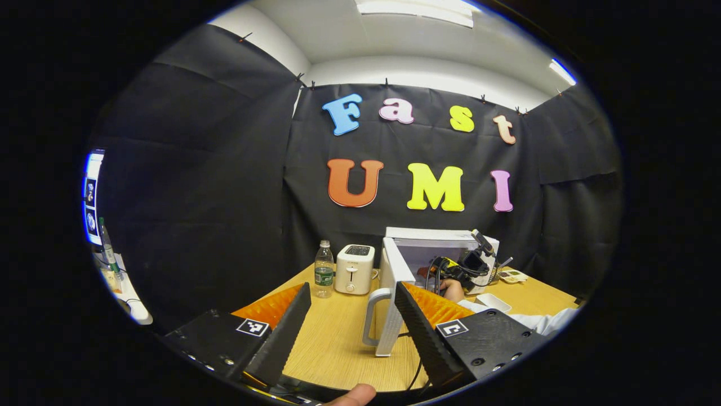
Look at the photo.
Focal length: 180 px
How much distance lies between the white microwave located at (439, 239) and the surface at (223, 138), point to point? 38.4 inches
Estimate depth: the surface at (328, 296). Estimated at 19.6 inches.
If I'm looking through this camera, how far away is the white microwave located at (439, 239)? It's roughly 20.4 inches from the lens.
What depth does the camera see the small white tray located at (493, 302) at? Close to 14.9 inches.
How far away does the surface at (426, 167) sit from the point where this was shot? Looks like 37.1 inches.
